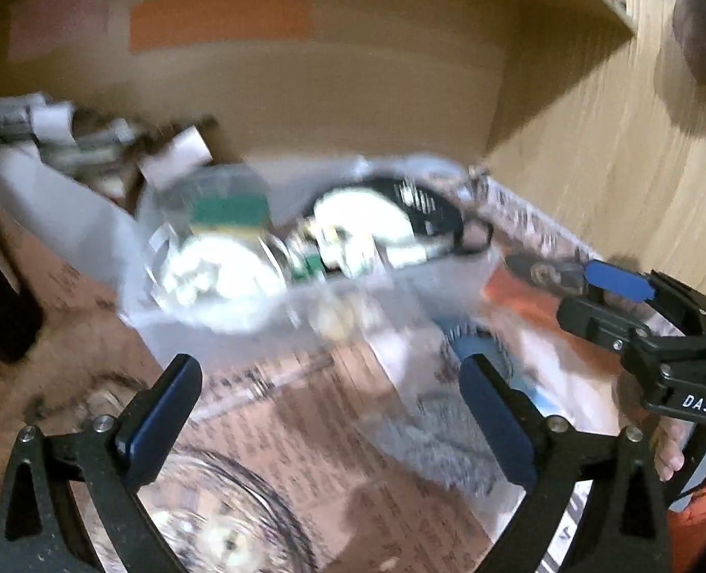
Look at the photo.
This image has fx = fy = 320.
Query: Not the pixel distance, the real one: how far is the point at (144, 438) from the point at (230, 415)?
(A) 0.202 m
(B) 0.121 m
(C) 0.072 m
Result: (B)
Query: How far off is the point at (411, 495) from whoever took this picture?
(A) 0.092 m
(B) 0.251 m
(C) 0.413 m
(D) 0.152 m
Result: (D)
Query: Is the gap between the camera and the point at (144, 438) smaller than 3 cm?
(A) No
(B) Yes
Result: (A)
